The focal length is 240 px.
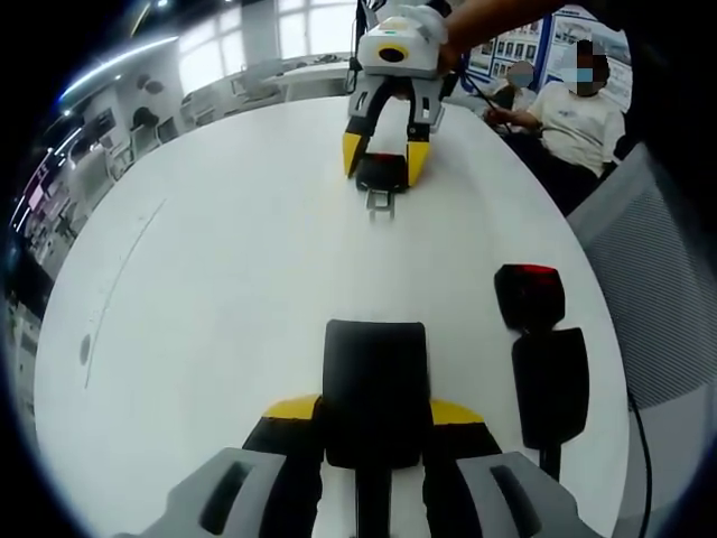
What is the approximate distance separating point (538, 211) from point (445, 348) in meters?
0.219

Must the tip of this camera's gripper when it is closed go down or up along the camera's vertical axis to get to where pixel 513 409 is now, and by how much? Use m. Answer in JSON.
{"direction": "down", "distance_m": 0.020}

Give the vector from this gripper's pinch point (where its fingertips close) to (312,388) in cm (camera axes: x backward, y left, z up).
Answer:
(-1.4, 3.8, -0.1)

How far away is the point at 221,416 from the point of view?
4.52 inches

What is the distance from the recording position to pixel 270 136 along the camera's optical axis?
331 mm

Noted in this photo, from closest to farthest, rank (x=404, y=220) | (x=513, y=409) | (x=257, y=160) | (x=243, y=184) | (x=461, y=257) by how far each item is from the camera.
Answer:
(x=513, y=409) → (x=461, y=257) → (x=404, y=220) → (x=243, y=184) → (x=257, y=160)

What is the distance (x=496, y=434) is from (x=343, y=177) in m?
0.269

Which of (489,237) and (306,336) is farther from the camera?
(489,237)

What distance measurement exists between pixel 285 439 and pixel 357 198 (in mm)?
206

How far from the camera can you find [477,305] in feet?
0.519

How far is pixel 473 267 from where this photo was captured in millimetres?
176

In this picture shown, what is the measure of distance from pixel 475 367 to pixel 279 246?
0.174m

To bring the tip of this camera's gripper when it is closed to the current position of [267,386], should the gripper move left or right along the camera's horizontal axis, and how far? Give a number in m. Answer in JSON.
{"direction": "left", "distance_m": 0.067}

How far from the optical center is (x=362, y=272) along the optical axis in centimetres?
17.2

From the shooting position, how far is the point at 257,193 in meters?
0.231

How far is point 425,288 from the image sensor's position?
16.5 cm

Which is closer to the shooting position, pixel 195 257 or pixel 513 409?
pixel 513 409

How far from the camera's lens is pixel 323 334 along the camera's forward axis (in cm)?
14.7

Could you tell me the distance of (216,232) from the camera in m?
0.200

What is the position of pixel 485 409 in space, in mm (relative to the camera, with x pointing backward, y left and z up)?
(-120, -71, -75)

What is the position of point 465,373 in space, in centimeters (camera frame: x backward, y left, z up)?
(-13.3, -6.0, -5.4)

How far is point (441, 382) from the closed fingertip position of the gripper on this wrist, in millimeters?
43

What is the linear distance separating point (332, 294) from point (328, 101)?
56.3cm

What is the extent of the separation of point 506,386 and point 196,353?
0.217m

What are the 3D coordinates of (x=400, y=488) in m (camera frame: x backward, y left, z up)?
(-0.097, -0.017, -0.111)

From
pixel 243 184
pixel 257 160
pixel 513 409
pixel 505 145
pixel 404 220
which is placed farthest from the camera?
pixel 505 145
